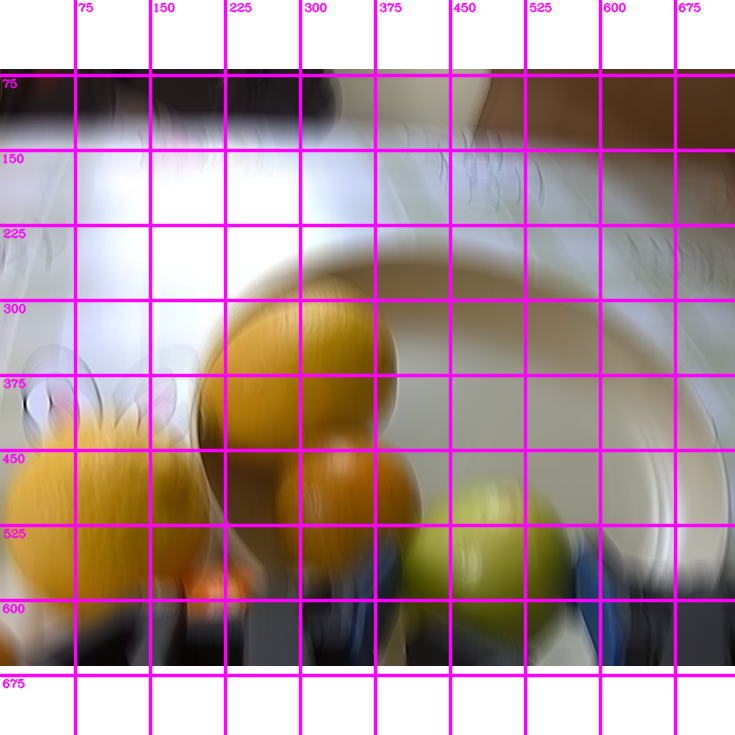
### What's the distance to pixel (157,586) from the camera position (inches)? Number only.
6.1

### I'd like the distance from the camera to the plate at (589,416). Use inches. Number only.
10.5

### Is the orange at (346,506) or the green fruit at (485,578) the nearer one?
green fruit

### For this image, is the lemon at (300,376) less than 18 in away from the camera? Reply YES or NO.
YES

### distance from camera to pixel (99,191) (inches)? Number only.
13.2

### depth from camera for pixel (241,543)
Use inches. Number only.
7.1

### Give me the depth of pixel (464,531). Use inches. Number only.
5.7

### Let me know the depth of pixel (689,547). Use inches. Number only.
8.1

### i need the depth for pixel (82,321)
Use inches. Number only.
10.4

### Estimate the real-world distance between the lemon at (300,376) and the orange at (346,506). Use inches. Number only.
1.6

